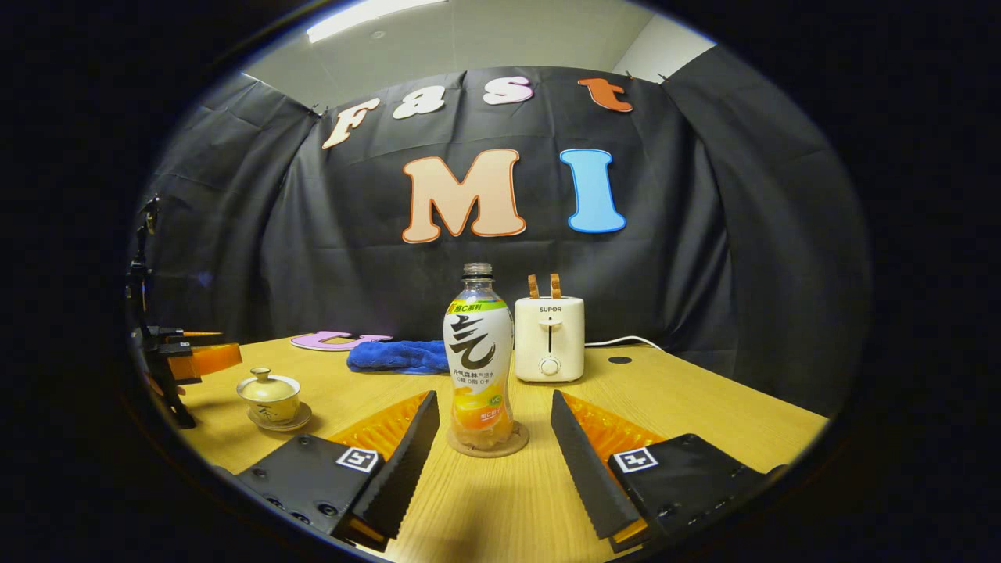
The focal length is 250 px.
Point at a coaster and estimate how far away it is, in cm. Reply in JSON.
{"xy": [505, 448], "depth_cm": 22.3}
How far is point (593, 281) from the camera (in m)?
0.67
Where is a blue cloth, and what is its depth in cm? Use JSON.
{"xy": [404, 356], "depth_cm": 47.2}
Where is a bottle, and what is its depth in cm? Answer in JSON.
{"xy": [478, 327], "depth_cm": 20.0}
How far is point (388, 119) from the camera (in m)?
0.79
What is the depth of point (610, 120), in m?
0.63
